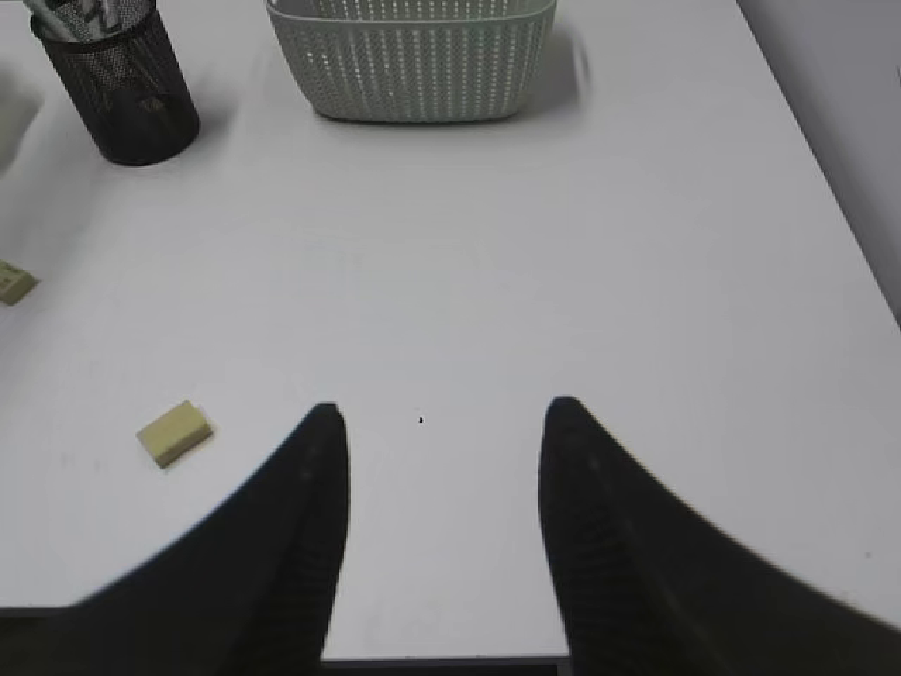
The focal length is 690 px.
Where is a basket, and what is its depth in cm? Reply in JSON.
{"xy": [407, 58], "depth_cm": 45.5}
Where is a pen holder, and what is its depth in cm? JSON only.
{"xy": [120, 83], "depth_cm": 44.3}
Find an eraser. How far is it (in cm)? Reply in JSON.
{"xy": [175, 433], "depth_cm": 34.7}
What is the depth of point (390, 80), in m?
0.47
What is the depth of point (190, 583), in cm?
6.9
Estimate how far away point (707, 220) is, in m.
0.43
